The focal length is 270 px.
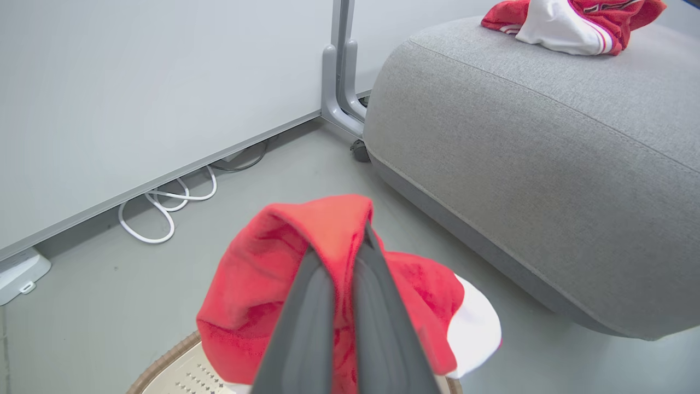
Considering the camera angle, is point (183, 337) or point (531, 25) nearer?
point (531, 25)

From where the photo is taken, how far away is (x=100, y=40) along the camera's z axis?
337 millimetres

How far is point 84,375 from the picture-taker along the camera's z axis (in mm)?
346

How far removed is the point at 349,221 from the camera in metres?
0.085

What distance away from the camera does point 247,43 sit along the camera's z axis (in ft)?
1.585

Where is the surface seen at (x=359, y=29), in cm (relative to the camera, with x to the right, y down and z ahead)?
(2.7, -39.8, 66.2)

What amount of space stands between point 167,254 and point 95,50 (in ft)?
1.110

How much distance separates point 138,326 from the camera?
1.302ft

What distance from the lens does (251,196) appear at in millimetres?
599

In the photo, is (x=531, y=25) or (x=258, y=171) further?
(x=258, y=171)

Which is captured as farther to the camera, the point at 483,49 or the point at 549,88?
the point at 483,49

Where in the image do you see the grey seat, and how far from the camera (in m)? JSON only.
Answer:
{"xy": [547, 164], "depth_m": 0.315}

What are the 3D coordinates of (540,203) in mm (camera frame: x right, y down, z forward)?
(246, 18, 336)

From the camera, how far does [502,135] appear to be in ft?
1.126

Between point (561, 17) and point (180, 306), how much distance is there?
68.8cm

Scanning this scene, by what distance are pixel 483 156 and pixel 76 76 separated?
0.563m

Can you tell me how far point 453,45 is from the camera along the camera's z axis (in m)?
0.392

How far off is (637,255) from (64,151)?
2.464ft

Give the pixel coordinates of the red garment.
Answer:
[257, 285]

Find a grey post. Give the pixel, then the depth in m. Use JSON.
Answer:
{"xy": [342, 65], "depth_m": 0.693}
